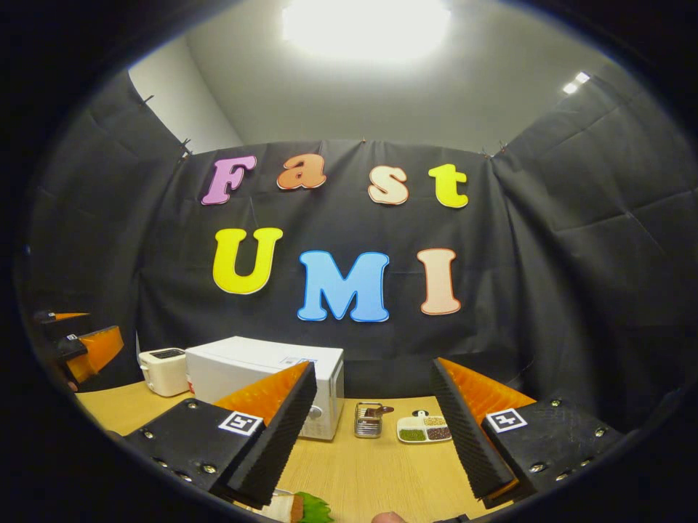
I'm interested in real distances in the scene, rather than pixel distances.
Next, the distance between the spot at pixel (380, 133) and the spot at pixel (357, 351). No need to be exact. 88 inches
Compute the depth of the spot at pixel (192, 321) in camera coordinates. No need to be exact. 32 inches
I need to know: is the spot at pixel (482, 222) over 71 inches from the camera? Return a boolean. False
Guess how far the spot at pixel (400, 426) is from the lens. No need to be exact. 19 inches
